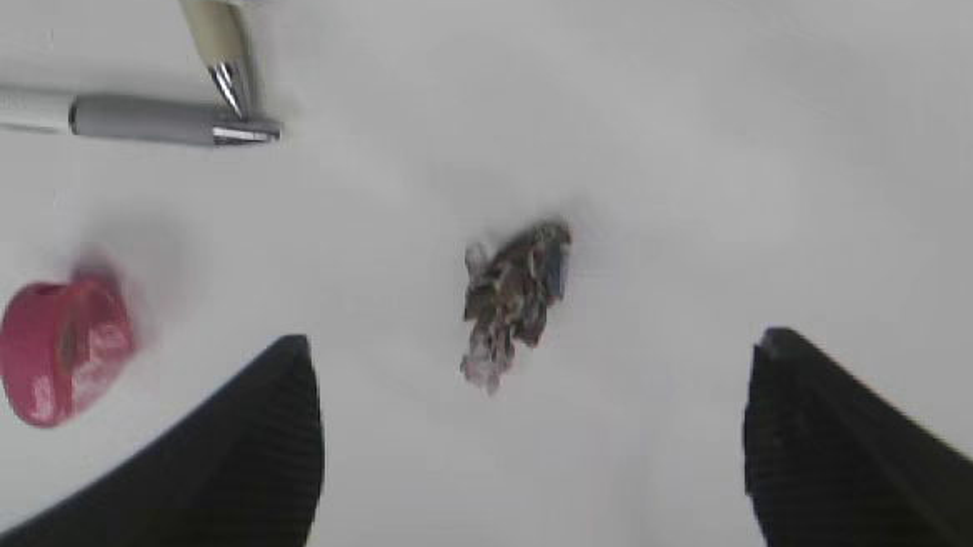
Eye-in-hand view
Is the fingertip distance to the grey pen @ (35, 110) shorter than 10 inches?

yes

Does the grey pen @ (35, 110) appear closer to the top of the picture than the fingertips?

yes

